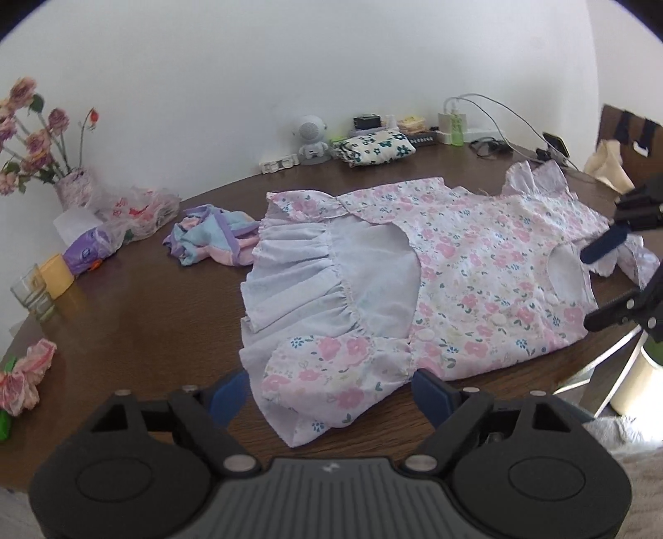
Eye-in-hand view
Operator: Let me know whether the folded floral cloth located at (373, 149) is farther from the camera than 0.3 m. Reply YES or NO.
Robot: YES
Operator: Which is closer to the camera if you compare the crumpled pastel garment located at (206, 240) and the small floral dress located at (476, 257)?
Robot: small floral dress
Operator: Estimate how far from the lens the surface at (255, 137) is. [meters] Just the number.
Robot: 0.719
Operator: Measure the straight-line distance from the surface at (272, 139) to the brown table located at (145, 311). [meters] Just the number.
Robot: 0.586
